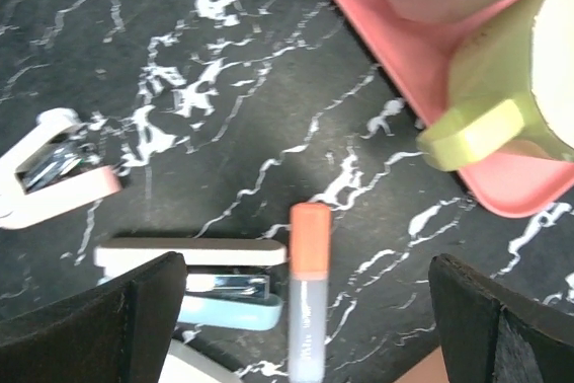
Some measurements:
In a mirror-image copy of this picture, where would the white stapler seen at (38, 182) be relative to the highlighter pen seen at (310, 213): right or left?
Answer: right
If a line-scan sensor read this frame column by column starting from the left edge, which would it capture first, the white stapler seen at (38, 182) or the highlighter pen seen at (310, 213)?
Answer: the white stapler
